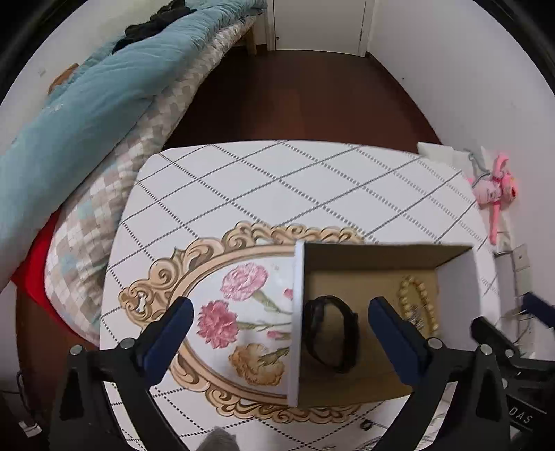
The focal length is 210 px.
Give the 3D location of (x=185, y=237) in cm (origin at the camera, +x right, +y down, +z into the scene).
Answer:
(-10.8, 0.2, 22.8)

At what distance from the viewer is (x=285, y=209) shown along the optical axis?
23.8 centimetres

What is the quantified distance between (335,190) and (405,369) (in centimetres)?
21.4

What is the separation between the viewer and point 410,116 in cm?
98.9

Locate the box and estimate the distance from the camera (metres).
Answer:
(298,313), 0.129 metres

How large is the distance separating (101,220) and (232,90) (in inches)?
47.91

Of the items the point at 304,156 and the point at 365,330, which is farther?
the point at 304,156

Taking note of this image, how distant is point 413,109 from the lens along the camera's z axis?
95.7 centimetres

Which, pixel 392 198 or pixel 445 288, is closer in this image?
pixel 445 288

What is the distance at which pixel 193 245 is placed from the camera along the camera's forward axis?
0.224m

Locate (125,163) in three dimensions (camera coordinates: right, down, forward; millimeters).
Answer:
(-269, -125, 283)

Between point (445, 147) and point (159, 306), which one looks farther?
point (445, 147)

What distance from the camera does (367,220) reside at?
0.755 feet

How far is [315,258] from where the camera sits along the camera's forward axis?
0.584 feet

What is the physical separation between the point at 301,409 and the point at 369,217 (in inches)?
8.72

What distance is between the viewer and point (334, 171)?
0.258 m

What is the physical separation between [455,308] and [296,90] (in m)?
1.305

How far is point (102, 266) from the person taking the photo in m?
0.242

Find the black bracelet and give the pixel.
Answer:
(330,332)
